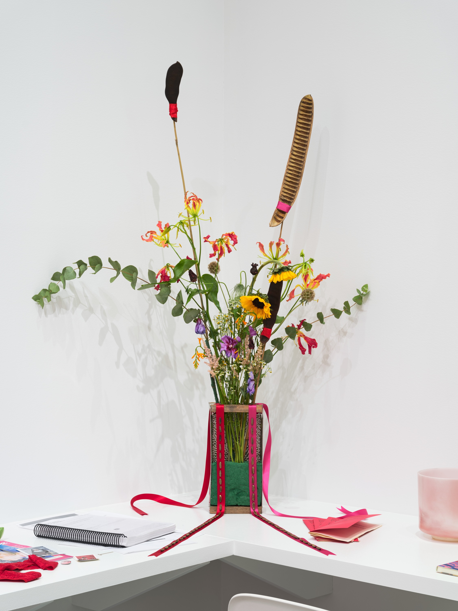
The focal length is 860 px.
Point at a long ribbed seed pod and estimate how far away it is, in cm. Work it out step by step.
Pixel: (295, 161)
Opposite edges: (275, 226), (311, 96)
Apparent size = √((311 − 275)² + (226 − 96)²) = 135 px
True size ≈ 34.2 cm
Distance = focal length × true size / apparent size = 860 × 34.2 / 135 = 217.9 cm
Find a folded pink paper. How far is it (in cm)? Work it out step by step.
Pixel: (338, 520)
Opposite edges: (306, 525), (378, 513)
Apparent size = √((378 − 306)² + (525 − 513)²) = 73 px
True size ≈ 16.9 cm
Distance = focal length × true size / apparent size = 860 × 16.9 / 73 = 199.1 cm
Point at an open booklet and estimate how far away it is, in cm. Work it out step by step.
Pixel: (102, 529)
Opposite edges: (26, 526), (173, 531)
Apparent size = √((173 − 26)² + (531 − 526)²) = 147 px
True size ≈ 32.4 cm
Distance = focal length × true size / apparent size = 860 × 32.4 / 147 = 189.6 cm
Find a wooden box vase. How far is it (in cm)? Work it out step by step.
Pixel: (236, 468)
Opposite edges: (235, 512), (239, 406)
Apparent size = √((239 − 235)² + (512 − 406)²) = 106 px
True size ≈ 26.2 cm
Distance = focal length × true size / apparent size = 860 × 26.2 / 106 = 212.6 cm
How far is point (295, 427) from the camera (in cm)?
234.8
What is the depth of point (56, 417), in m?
2.143
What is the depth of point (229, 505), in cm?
212.5
